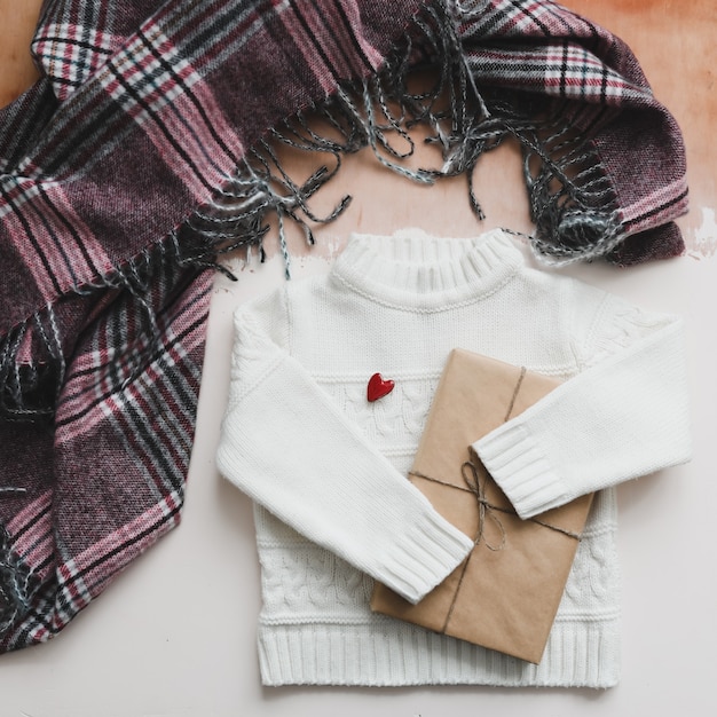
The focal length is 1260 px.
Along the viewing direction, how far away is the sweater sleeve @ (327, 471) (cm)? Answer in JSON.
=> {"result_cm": 104.2}
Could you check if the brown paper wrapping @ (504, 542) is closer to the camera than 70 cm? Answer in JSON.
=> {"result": false}
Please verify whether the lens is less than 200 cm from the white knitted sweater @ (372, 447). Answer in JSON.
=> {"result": true}
